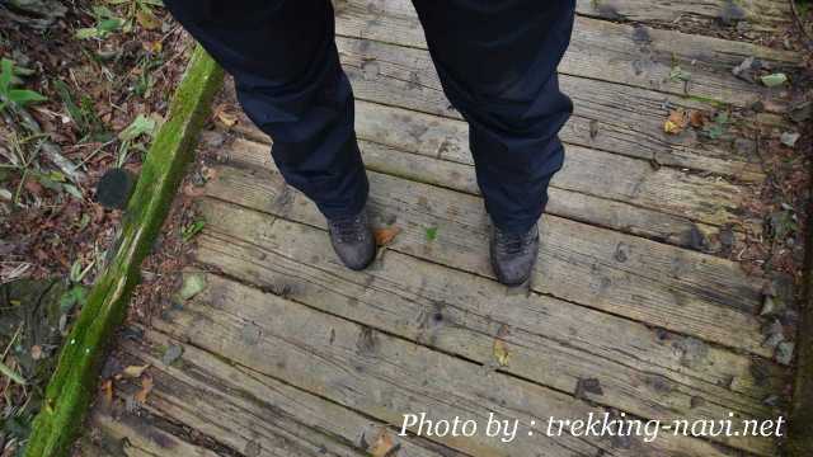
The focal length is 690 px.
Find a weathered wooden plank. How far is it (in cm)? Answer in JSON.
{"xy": [560, 258], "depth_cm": 156.1}
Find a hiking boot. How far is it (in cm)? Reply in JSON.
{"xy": [513, 255], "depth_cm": 150.2}
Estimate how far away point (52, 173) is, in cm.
183.8
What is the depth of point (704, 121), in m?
1.64
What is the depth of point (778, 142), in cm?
157.8
